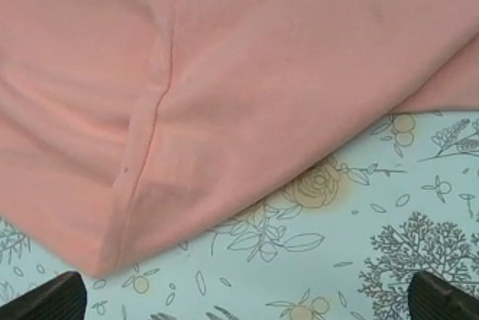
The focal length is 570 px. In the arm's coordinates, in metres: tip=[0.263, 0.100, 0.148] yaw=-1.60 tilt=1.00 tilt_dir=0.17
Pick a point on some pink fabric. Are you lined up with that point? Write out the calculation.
Pink fabric: pixel (123, 52)
Spot straight below the gripper: (331, 274)
Offset right in the picture ≈ -0.115 m
Offset up in the picture ≈ 0.122 m
Picture right, in the arm's axes = (cos(yaw), sin(yaw)) = (cos(-1.60), sin(-1.60)) = (-0.029, -1.000)
Picture up, in the arm's axes = (-sin(yaw), cos(yaw)) = (1.000, -0.029)
Move = offset right × picture right + offset up × picture up = -0.115 × (-0.029, -1.000) + 0.122 × (1.000, -0.029) = (0.125, 0.111) m
New position = tip + move = (0.263, 0.100) + (0.125, 0.111) = (0.388, 0.211) m
Length of the move = √(0.125² + 0.111²) = 0.167 m
Lined up (within 0.02 m)? 0.167 ≥ 0.02, so no
